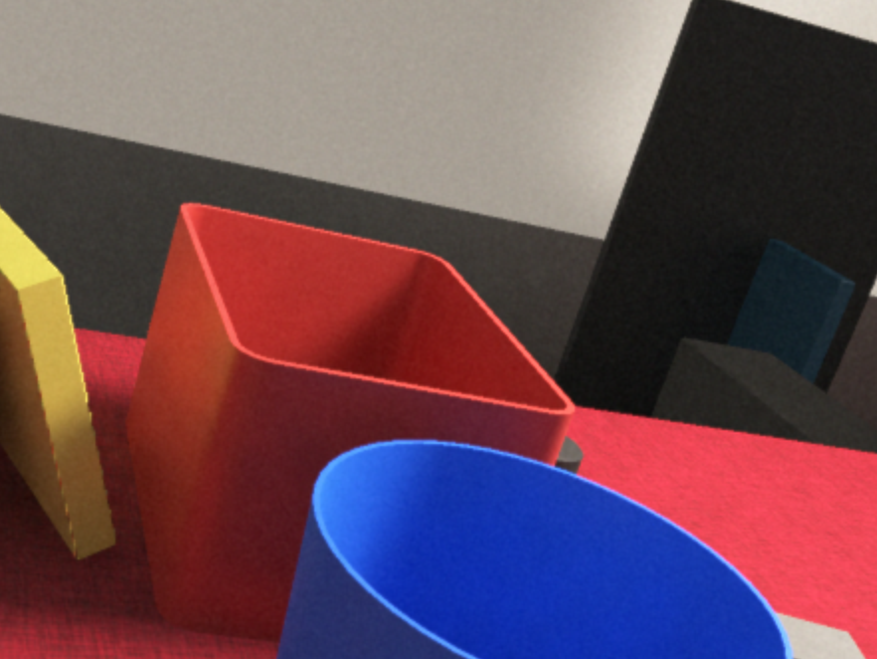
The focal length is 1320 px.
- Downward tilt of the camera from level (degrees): 17
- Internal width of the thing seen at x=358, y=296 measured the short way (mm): 127
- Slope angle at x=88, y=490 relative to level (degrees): 90
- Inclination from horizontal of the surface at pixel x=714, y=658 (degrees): 86
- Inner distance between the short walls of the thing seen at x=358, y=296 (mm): 174
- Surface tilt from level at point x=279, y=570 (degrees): 90
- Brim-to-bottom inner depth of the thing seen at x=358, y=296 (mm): 105
